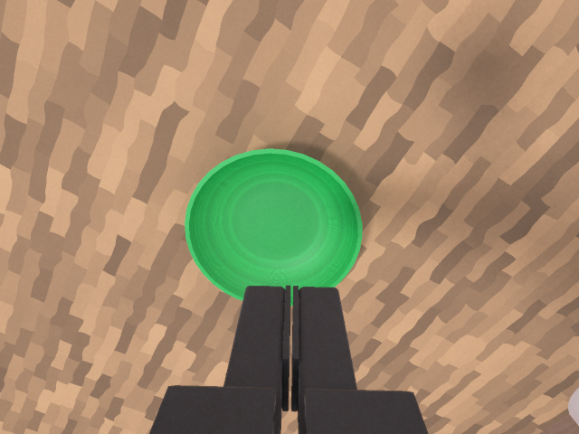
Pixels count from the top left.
Q: Compare the depth of the spot at (371, 226) and the spot at (228, 42). Which is farther? Tell me briefly.
A: It would be the spot at (371, 226).
Q: Between the spot at (496, 118) and the spot at (93, 240), what's closest to the camera? Tell me briefly.
A: It's the spot at (496, 118).
Q: What depth would a depth sensor at the camera report for the bowl at (272, 223)? Tell me briefly.
A: Somewhere near 9.9 inches.
Q: How far is the spot at (207, 268) from me, looking through this camera? Tell me briefly.
A: Close to 9.6 inches.
